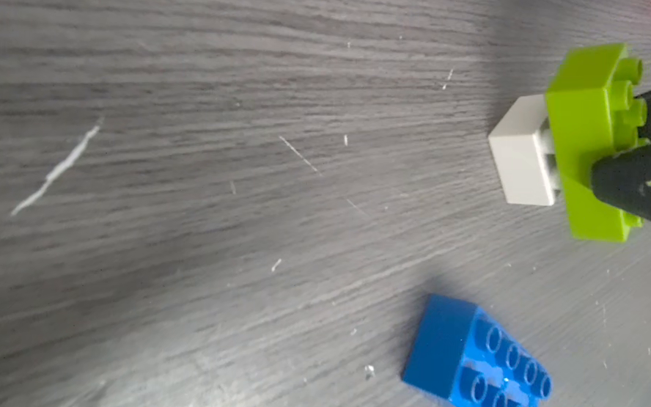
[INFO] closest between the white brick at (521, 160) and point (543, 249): white brick at (521, 160)
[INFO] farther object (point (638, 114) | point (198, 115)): point (638, 114)
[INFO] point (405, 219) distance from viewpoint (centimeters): 17.0
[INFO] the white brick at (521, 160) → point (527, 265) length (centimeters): 5.3
